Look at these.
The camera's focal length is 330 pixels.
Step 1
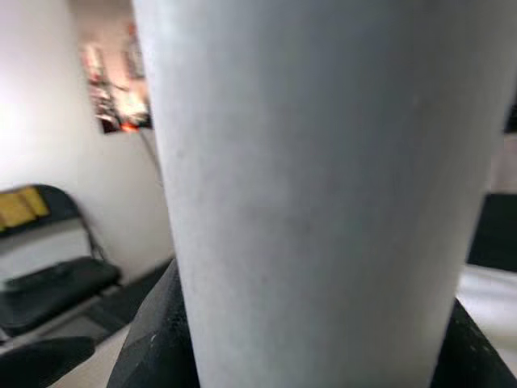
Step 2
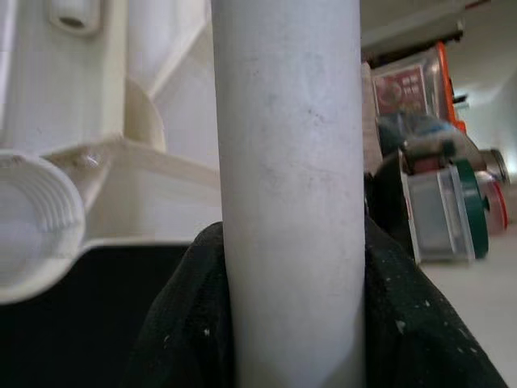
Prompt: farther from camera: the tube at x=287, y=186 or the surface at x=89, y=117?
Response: the surface at x=89, y=117

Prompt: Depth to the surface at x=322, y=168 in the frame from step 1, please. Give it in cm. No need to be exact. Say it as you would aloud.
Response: four centimetres

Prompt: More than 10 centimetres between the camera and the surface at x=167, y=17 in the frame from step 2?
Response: yes

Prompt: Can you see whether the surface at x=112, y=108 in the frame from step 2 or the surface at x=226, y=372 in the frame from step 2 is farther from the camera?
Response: the surface at x=112, y=108 in the frame from step 2

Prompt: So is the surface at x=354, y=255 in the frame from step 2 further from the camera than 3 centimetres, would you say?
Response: yes

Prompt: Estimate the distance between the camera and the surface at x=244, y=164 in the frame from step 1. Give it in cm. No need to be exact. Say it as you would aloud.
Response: five centimetres

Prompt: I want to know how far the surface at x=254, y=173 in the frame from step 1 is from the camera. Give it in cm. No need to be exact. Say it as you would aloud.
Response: five centimetres

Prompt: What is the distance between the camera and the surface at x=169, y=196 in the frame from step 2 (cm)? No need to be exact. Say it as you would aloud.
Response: nineteen centimetres

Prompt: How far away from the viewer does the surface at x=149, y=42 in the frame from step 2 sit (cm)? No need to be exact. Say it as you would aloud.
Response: twenty centimetres

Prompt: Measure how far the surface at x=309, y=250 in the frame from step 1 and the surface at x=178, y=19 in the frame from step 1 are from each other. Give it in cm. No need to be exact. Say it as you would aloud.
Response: four centimetres

